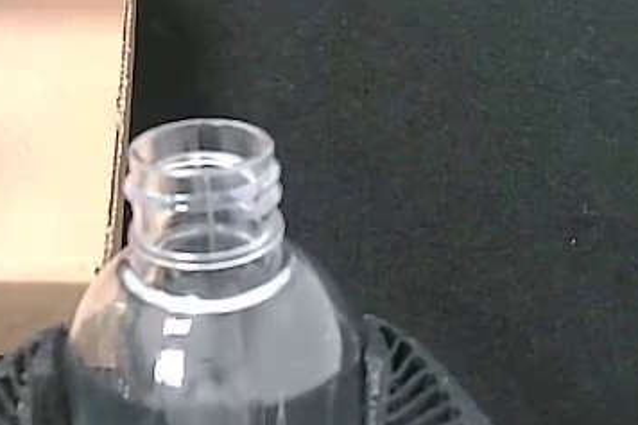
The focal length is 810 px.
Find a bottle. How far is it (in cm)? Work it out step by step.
Pixel: (215, 377)
Endpoints: (72, 396), (362, 396)
Apparent size = 362 - 72 = 290 px
Real size ~ 4.1 cm
Distance from the camera = focal length * real size / apparent size = 810 * 4.1 / 290 = 11.5 cm
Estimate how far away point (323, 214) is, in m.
0.249
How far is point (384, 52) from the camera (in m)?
0.279
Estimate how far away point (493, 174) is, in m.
0.256
